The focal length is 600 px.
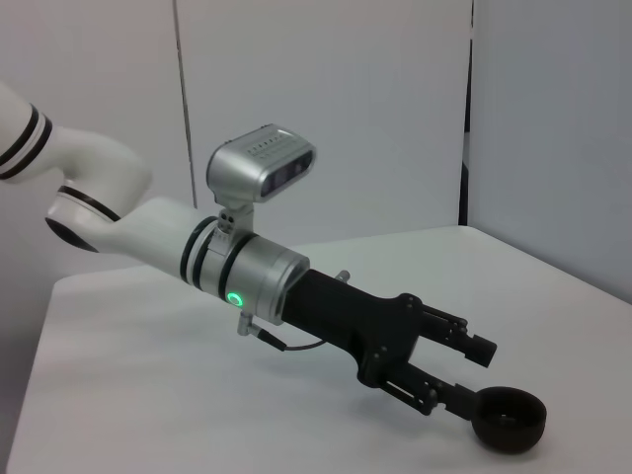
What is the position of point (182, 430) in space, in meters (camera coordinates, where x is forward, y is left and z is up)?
(0.458, 0.107, -0.146)

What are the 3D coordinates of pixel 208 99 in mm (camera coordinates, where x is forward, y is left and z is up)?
(758, 144, 176)

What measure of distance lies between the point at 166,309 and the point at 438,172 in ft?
1.506

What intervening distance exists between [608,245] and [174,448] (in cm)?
51.7

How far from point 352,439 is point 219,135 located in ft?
1.529

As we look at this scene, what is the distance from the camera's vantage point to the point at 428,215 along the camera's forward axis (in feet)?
3.037

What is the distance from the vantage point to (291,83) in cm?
78.5

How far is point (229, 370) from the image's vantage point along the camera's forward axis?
1.767 ft

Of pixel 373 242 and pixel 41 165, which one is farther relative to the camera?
pixel 373 242

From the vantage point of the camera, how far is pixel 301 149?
43.1 centimetres

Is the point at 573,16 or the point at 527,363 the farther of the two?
the point at 573,16

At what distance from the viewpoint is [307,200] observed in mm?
853

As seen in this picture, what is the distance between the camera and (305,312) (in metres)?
0.434

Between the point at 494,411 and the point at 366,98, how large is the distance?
1.638 ft

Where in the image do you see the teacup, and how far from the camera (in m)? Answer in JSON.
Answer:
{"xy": [508, 418], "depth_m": 0.450}

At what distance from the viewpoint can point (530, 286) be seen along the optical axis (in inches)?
27.84

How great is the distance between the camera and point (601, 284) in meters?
0.703

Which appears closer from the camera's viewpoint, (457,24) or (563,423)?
(563,423)
